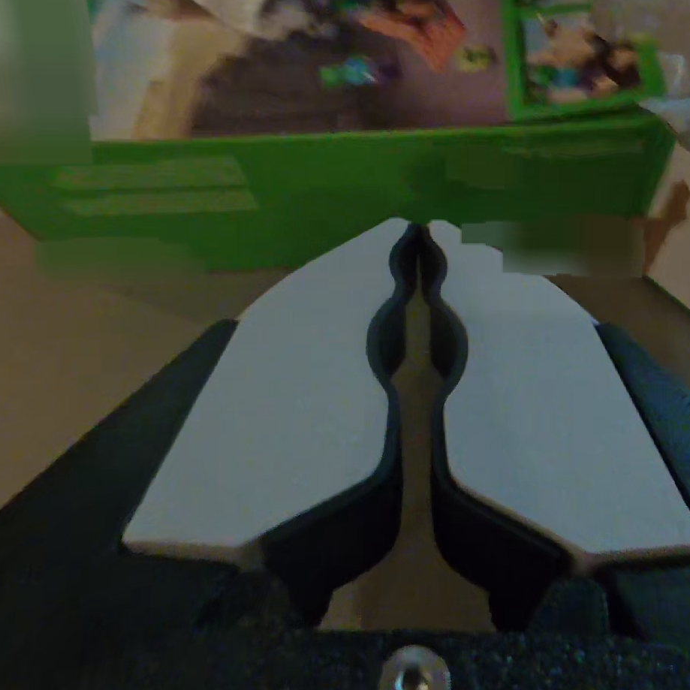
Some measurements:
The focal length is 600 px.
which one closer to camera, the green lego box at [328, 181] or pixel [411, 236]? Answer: pixel [411, 236]
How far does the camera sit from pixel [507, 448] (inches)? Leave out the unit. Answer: 3
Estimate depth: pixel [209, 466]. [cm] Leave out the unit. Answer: 8
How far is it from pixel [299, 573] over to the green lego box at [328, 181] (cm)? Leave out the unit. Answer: 18
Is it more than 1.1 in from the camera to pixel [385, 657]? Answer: yes
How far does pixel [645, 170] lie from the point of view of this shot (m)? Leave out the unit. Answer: 0.20
